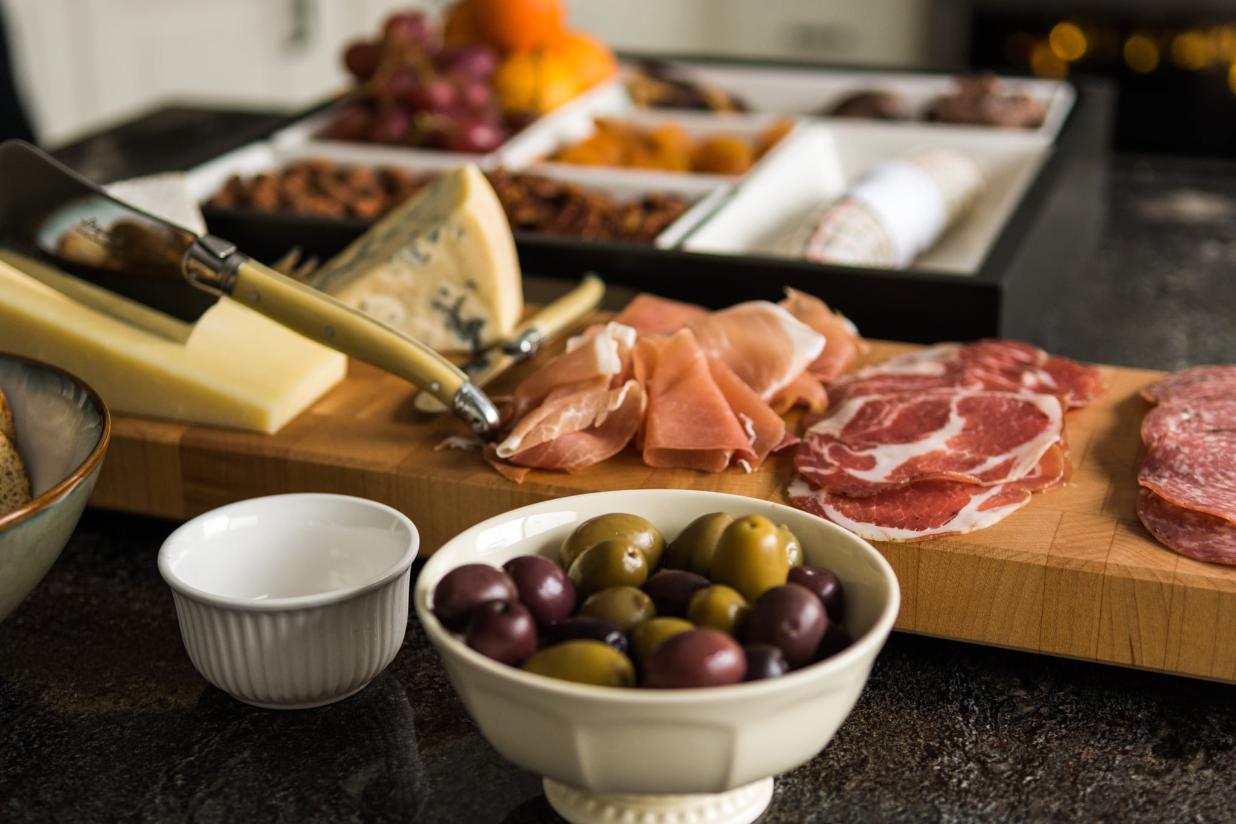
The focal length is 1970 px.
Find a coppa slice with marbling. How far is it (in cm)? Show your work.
Pixel: (974, 372)
Endpoints: (828, 387), (1098, 372)
Span in the image = sqrt((1098 - 828)^2 + (387 - 372)^2) = 270 px
Physical span ≈ 10.5 cm
Depth = focal length * physical span / span in the image = 1970 * 10.5 / 270 = 76.6 cm
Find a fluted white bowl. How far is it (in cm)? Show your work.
Pixel: (662, 715)
Endpoints: (444, 660), (870, 663)
Span in the image = sqrt((870 - 444)^2 + (663 - 660)^2) = 426 px
Physical span ≈ 12.2 cm
Depth = focal length * physical span / span in the image = 1970 * 12.2 / 426 = 56.4 cm
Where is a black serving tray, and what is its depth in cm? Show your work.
Pixel: (858, 296)
Endpoints: (215, 233), (1099, 240)
Span in the image = sqrt((1099 - 215)^2 + (240 - 233)^2) = 884 px
Physical span ≈ 39.4 cm
Depth = focal length * physical span / span in the image = 1970 * 39.4 / 884 = 87.8 cm
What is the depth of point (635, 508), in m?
0.627
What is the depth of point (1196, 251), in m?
1.069
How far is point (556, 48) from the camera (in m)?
1.196
